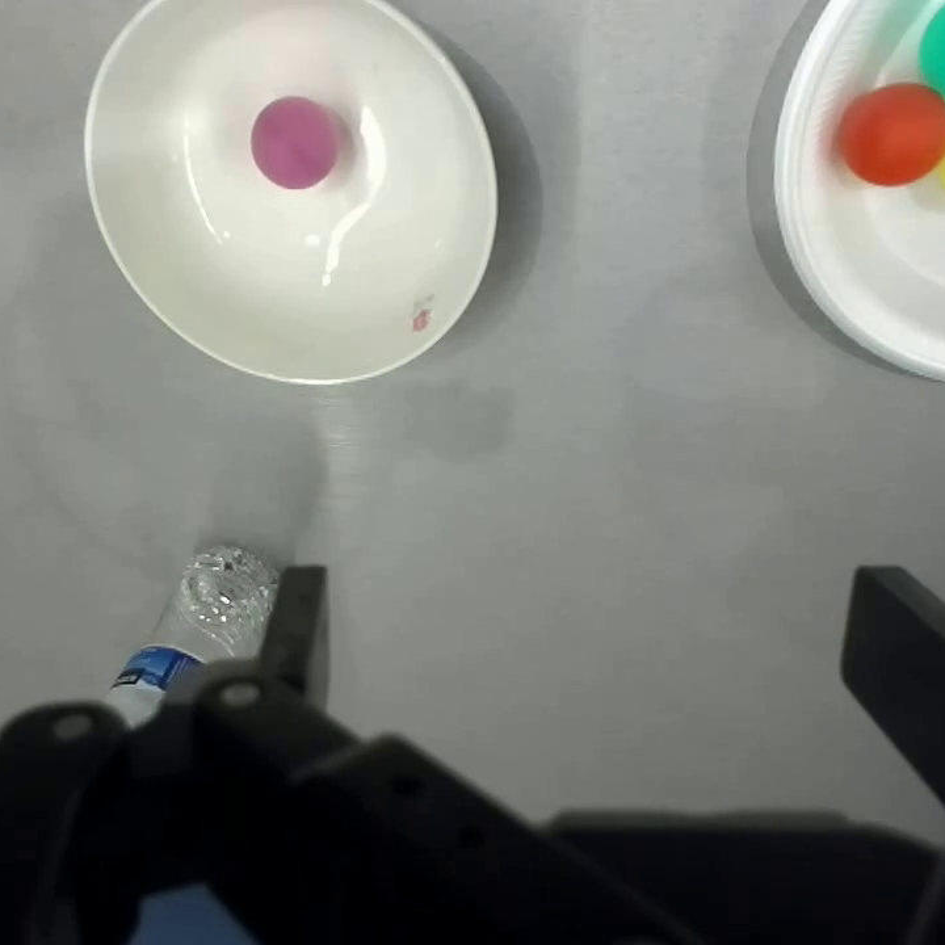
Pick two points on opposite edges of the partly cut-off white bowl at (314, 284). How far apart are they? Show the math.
Real size ≈ 17.7 cm
Edge pixels: (91, 192), (496, 192)
Apparent size = 496 - 91 = 405 px
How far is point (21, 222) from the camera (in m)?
0.519
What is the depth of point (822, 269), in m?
0.417
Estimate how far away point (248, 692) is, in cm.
11.6
